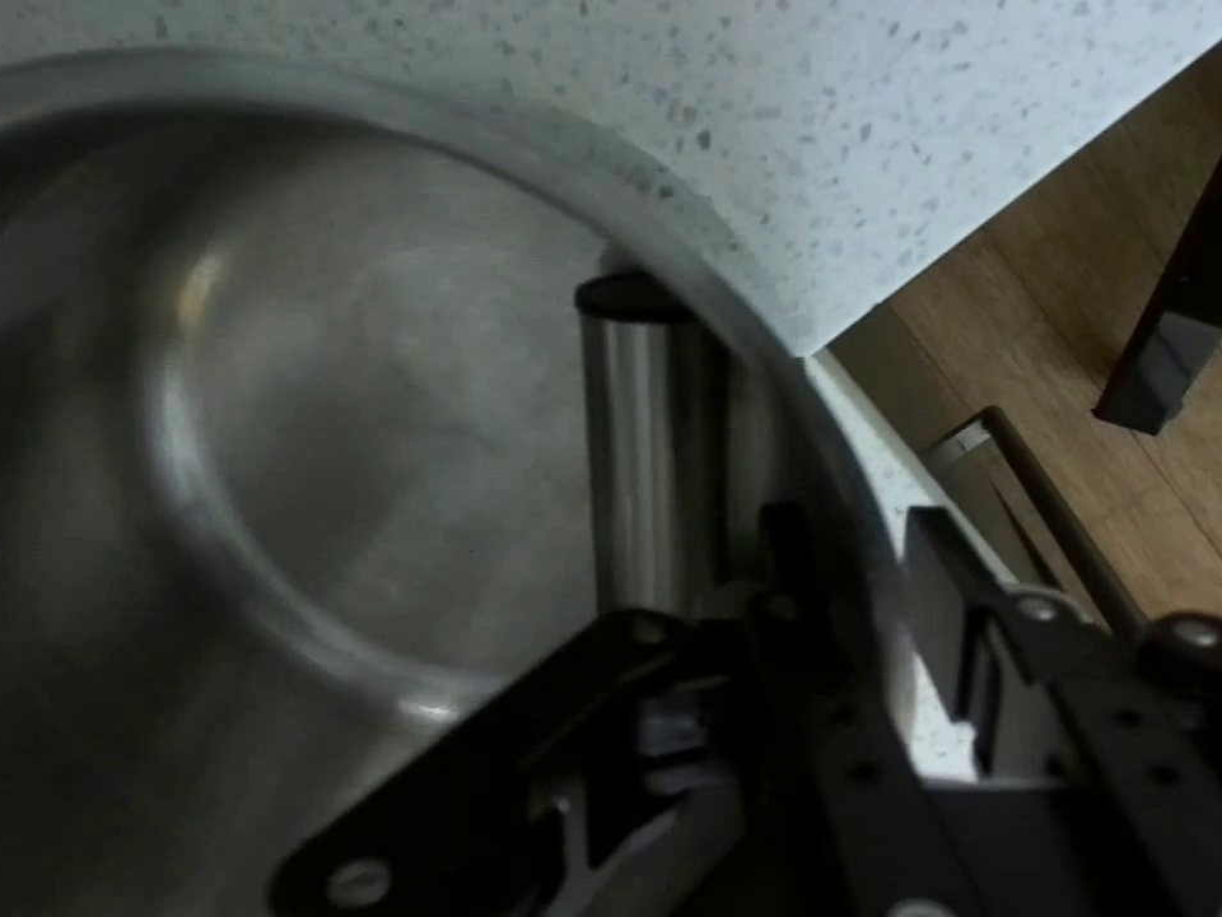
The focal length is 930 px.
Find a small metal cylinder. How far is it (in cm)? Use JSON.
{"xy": [653, 358], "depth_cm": 17.4}
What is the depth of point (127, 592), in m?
0.220
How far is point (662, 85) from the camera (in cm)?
19.7
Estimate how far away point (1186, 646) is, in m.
0.117
